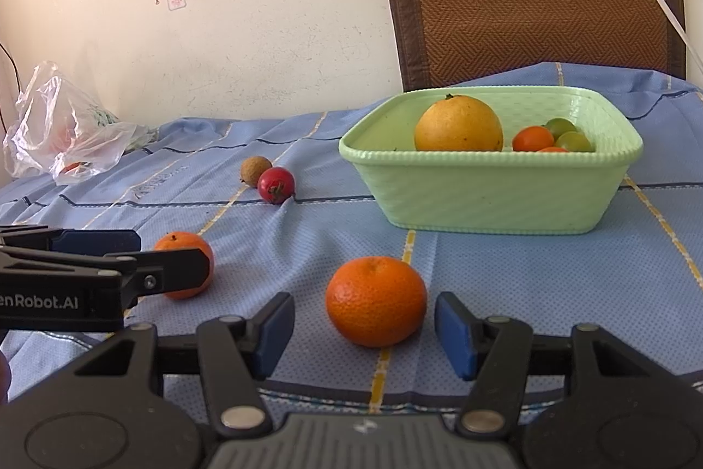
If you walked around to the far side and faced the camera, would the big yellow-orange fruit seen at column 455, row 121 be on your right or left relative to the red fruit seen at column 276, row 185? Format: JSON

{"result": "left"}

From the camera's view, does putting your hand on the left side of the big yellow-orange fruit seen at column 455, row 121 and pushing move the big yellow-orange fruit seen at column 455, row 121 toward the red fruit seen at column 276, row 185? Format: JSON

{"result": "no"}

